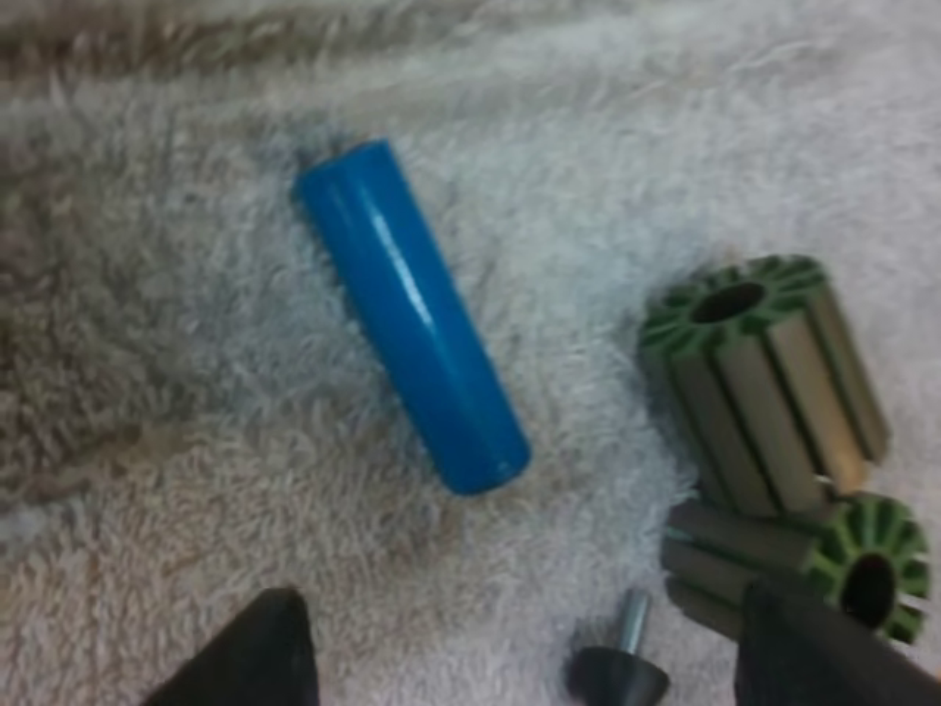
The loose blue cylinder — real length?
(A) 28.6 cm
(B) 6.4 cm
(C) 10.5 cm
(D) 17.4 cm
(B) 6.4 cm

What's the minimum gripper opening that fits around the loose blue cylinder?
1.7 cm.

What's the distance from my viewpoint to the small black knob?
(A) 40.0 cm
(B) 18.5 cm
(B) 18.5 cm

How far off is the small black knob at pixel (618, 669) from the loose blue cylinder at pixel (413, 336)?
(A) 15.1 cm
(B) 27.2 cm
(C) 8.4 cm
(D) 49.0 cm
(C) 8.4 cm

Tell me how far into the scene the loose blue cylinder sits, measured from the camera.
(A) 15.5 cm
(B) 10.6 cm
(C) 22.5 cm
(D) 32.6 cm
(A) 15.5 cm

